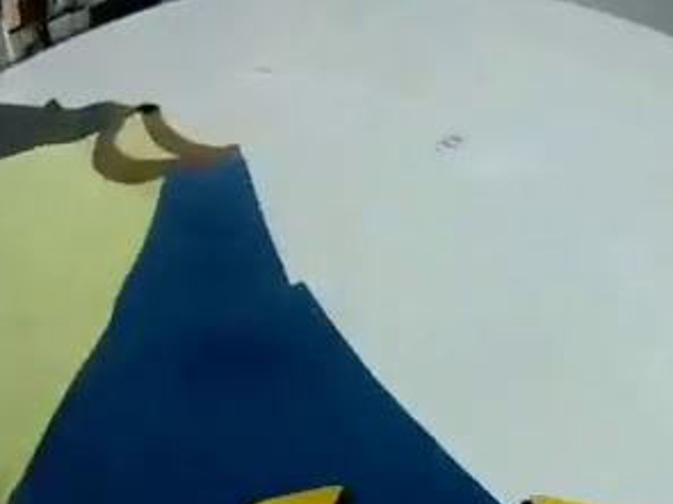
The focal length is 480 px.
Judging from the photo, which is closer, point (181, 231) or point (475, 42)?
point (181, 231)

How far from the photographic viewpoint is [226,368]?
16.8cm

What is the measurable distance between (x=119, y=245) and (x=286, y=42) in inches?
12.91

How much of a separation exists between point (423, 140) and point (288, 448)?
21.0 cm

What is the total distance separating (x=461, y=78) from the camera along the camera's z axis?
37.4 centimetres

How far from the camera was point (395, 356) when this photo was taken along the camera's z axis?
17.2cm

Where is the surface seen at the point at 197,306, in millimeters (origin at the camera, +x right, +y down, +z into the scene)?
(-57, 21, 191)

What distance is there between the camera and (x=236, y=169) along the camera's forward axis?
0.27 m

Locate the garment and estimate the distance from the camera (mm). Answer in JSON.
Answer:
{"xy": [256, 388], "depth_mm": 161}

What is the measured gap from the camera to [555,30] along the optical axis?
51.6 centimetres

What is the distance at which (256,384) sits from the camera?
162 millimetres

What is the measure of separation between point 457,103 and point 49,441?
0.32m

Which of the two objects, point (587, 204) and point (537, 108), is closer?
point (587, 204)

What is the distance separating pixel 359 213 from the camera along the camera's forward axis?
0.24 m

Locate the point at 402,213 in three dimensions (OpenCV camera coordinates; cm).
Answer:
(3.2, -1.9, 23.6)

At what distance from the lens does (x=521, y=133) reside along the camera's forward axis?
298 mm

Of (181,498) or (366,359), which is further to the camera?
(366,359)

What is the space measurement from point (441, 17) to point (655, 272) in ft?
1.51
